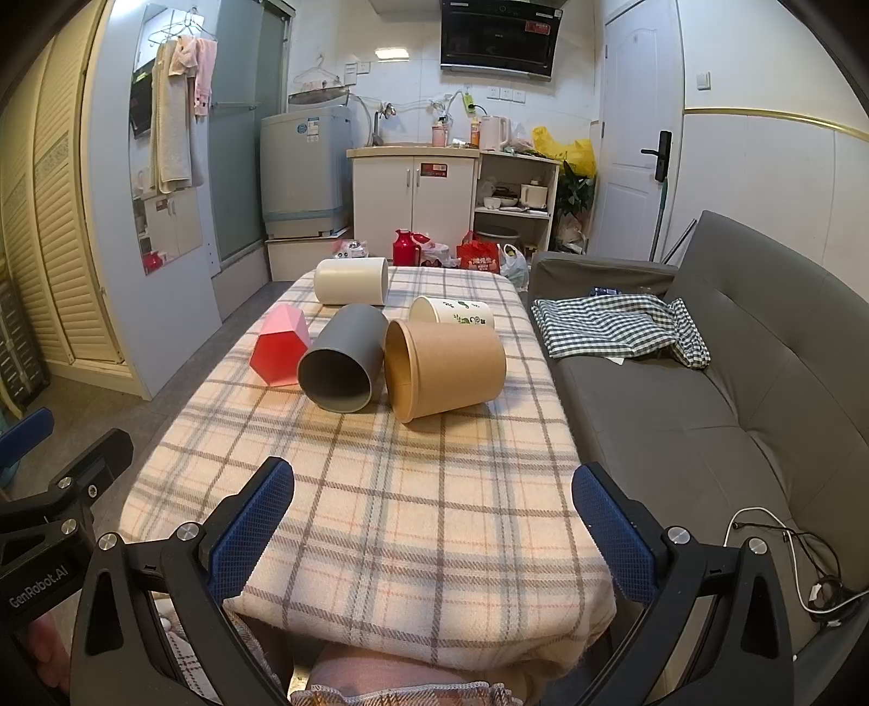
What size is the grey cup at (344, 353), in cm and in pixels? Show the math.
Actual span ~ 11.1 cm
Endpoints: (325, 409), (361, 304)
Apparent span = sqrt((361 - 325)**2 + (409 - 304)**2) = 111 px
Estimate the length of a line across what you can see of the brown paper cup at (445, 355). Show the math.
Actual span ~ 7.3 cm
Endpoints: (445, 323), (445, 410)
Apparent span = 410 - 323 = 87 px
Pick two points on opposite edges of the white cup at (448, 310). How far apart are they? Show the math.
Actual span ~ 9.4 cm
Endpoints: (410, 307), (492, 315)
Apparent span = sqrt((492 - 410)**2 + (315 - 307)**2) = 82 px
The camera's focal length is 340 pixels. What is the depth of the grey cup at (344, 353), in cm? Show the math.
Depth = focal length * actual span / apparent span = 340 * 11.1 / 111 = 34.0 cm
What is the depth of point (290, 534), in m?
0.196
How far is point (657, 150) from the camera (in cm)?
104.5
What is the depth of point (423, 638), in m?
0.145
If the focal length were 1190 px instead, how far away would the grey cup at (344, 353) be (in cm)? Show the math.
Depth = focal length * actual span / apparent span = 1190 * 11.1 / 111 = 119.0 cm
